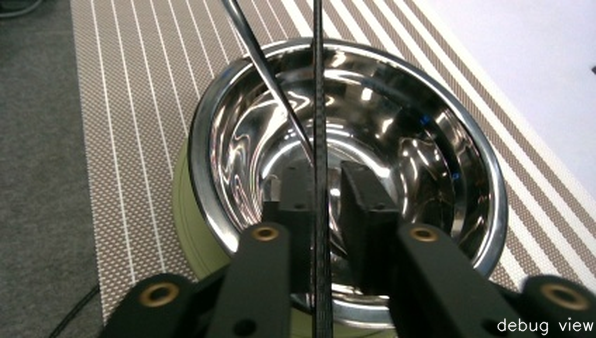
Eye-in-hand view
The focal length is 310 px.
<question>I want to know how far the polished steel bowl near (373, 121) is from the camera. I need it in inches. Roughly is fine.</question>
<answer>Roughly 7 inches.</answer>
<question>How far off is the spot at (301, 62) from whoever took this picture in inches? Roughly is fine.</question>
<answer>Roughly 6 inches.</answer>
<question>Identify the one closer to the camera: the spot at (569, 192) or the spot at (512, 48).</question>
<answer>The spot at (569, 192).</answer>
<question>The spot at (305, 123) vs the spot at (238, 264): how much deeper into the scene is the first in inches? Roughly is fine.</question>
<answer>Roughly 5 inches.</answer>
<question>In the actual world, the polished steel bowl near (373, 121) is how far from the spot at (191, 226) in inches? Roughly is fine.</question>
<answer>Roughly 5 inches.</answer>
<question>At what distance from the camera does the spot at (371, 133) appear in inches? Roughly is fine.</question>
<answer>Roughly 7 inches.</answer>
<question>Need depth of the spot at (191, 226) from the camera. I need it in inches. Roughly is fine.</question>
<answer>Roughly 6 inches.</answer>
